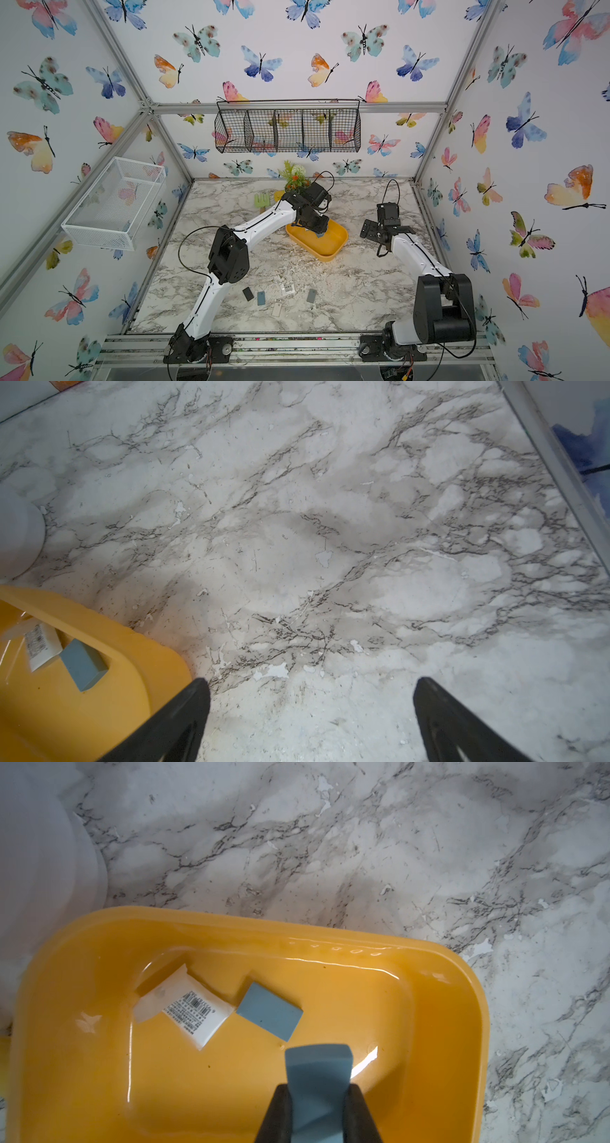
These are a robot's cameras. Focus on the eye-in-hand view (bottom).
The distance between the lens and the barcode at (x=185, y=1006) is 17.2 cm.
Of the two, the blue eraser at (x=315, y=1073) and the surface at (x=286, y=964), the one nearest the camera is the blue eraser at (x=315, y=1073).
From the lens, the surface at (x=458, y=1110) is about 14.4 cm away.
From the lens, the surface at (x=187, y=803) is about 18.2 cm away.
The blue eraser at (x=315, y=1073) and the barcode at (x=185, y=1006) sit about 12.8 cm from each other.
